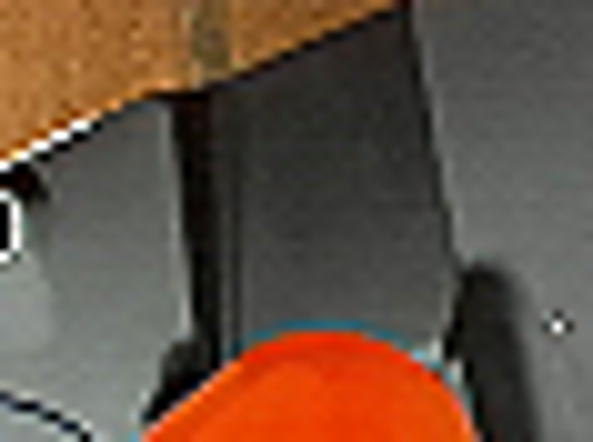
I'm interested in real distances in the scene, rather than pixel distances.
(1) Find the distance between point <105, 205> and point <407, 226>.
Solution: 23.8 cm.
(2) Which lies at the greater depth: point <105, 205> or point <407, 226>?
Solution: Point <105, 205>.
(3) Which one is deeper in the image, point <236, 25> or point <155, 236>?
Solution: Point <236, 25>.
